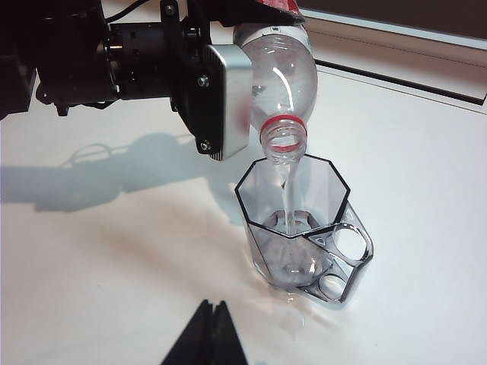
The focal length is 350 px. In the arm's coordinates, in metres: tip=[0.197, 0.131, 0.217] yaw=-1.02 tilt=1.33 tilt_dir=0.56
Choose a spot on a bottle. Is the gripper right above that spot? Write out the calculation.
Bottle: pixel (278, 49)
Spot straight below the gripper: below the image
Offset right in the image ~ 0.025 m
Offset up in the image ~ 0.204 m
Image right, in the arm's axes = (cos(yaw), sin(yaw)) = (cos(-1.02), sin(-1.02)) = (0.523, -0.852)
Image up, in the arm's axes = (-sin(yaw), cos(yaw)) = (0.852, 0.523)
Move = offset right * image right + offset up * image up = 0.025 * (0.523, -0.852) + 0.204 * (0.852, 0.523) = (0.187, 0.085) m
New position = tip + move = (0.197, 0.131) + (0.187, 0.085) = (0.384, 0.216) m
Length of the move = sqrt(0.187**2 + 0.085**2) = 0.205 m
Lined up (within 0.02 m)? 0.205 >= 0.02, so no
